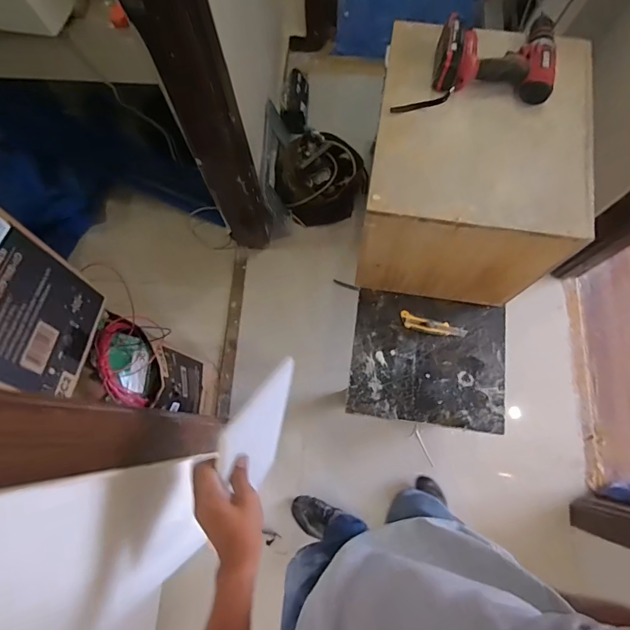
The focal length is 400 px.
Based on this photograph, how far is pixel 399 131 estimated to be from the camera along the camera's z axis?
0.771 m

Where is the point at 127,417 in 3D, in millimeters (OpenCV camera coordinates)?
(-278, 152, 601)

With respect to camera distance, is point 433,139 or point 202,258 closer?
point 433,139

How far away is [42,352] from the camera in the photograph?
711 millimetres

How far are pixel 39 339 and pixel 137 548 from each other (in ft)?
1.273

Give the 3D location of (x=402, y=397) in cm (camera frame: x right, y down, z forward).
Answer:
(22.4, 21.1, 103.4)

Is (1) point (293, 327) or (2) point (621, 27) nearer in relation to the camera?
(2) point (621, 27)

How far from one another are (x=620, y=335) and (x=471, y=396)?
971 millimetres

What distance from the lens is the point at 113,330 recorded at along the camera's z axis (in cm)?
101.9

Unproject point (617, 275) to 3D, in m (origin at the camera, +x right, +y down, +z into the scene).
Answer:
(1.220, -0.157, 1.619)

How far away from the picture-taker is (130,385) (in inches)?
39.14

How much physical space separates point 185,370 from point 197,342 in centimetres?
84.8

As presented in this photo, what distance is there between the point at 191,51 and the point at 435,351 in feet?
2.861

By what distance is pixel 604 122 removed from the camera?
1243mm

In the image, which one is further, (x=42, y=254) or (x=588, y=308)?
(x=588, y=308)

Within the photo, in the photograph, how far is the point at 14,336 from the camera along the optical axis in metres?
0.668

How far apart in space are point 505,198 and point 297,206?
1.029 metres

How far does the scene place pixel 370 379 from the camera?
1.050 meters

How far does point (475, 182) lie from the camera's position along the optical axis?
0.749m

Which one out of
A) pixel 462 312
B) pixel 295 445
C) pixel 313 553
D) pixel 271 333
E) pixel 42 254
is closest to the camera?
pixel 42 254

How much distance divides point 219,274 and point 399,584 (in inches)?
72.20

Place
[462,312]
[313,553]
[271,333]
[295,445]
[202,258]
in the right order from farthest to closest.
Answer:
[202,258]
[271,333]
[295,445]
[462,312]
[313,553]

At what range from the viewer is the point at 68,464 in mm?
475
